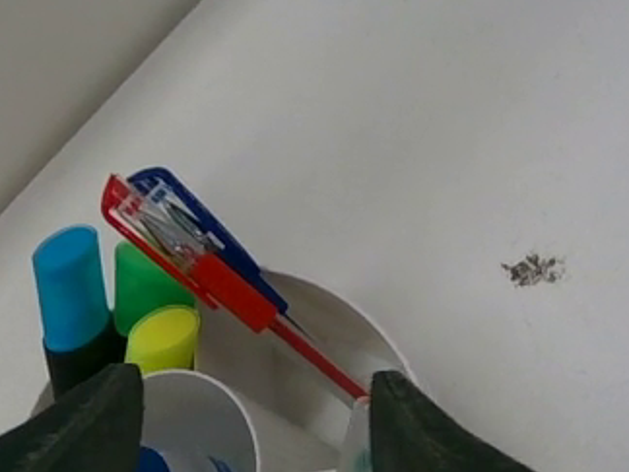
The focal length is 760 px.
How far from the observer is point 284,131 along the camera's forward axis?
15.48 inches

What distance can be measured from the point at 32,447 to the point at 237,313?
14.1 cm

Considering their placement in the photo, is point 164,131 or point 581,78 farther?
point 164,131

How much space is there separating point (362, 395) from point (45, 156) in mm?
286

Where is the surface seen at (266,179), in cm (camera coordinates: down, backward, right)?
(-2.8, -38.4, -2.4)

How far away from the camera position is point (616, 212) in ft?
1.04

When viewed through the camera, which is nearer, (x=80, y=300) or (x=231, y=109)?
(x=80, y=300)

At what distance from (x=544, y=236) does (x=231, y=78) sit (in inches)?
7.60

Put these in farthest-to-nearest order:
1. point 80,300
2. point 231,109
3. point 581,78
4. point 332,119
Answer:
point 231,109, point 332,119, point 581,78, point 80,300

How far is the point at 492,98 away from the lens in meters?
0.36

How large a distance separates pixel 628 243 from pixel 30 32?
30.8 cm

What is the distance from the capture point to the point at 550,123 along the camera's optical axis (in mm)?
344

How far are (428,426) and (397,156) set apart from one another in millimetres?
265

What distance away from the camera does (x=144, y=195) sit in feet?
0.76

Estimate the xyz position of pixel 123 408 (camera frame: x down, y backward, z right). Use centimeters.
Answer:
(3.0, -12.7, -3.3)

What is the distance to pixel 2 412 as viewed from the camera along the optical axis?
1.238ft

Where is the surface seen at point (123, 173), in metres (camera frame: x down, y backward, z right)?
(-0.034, -0.419, -0.106)

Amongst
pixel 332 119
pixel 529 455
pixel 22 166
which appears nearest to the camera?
pixel 529 455

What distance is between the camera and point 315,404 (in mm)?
244

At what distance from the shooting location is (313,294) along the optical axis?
0.24m

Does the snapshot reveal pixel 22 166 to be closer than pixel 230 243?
No

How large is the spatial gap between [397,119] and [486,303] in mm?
106

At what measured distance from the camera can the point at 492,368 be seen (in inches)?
11.99
